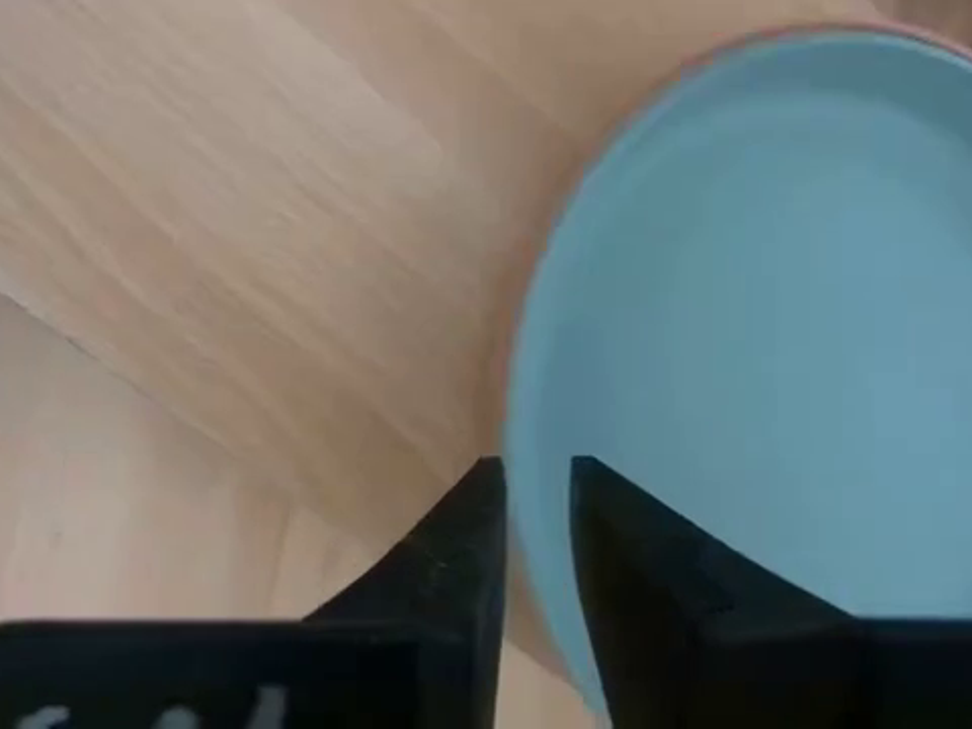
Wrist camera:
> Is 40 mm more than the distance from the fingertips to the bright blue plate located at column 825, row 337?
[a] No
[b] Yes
a
